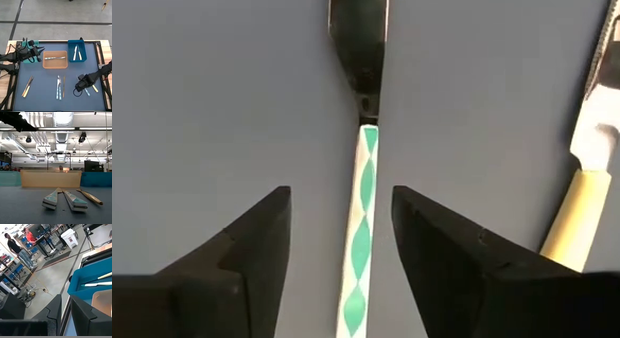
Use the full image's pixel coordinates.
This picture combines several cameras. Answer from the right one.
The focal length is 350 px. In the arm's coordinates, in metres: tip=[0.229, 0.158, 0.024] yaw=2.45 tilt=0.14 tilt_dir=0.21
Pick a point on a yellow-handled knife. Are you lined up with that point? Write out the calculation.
Yellow-handled knife: at (590, 185)
Spot straight below the gripper: (350, 162)
Error right in the image ~ 0.090 m
Error up in the image ~ -0.006 m
Image right, in the arm's axes = (cos(yaw), sin(yaw)) = (cos(2.45), sin(2.45)) = (-0.770, 0.638)
Image up, in the arm's axes = (-sin(yaw), cos(yaw)) = (-0.638, -0.770)
Move = error right * image right + error up * image up = 0.090 * (-0.770, 0.638) + (-0.006) * (-0.638, -0.770) = (-0.065, 0.062) m
Goal = tip + move = (0.229, 0.158) + (-0.065, 0.062) = (0.164, 0.220) m
Distance to move = sqrt((-0.065)**2 + 0.062**2) = 0.090 m
Lined up (within 0.02 m)? 0.090 >= 0.02, so no
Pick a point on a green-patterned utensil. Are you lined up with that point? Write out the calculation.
Green-patterned utensil: at (358, 226)
Spot straight below the gripper: (350, 162)
Error right in the image ~ 0.005 m
Error up in the image ~ -0.027 m
Image right, in the arm's axes = (cos(yaw), sin(yaw)) = (cos(2.45), sin(2.45)) = (-0.770, 0.638)
Image up, in the arm's axes = (-sin(yaw), cos(yaw)) = (-0.638, -0.770)
Move = error right * image right + error up * image up = 0.005 * (-0.770, 0.638) + (-0.027) * (-0.638, -0.770) = (0.013, 0.024) m
Goal = tip + move = (0.229, 0.158) + (0.013, 0.024) = (0.242, 0.182) m
Distance to move = sqrt(0.013**2 + 0.024**2) = 0.027 m
Lined up (within 0.02 m)? 0.027 >= 0.02, so no
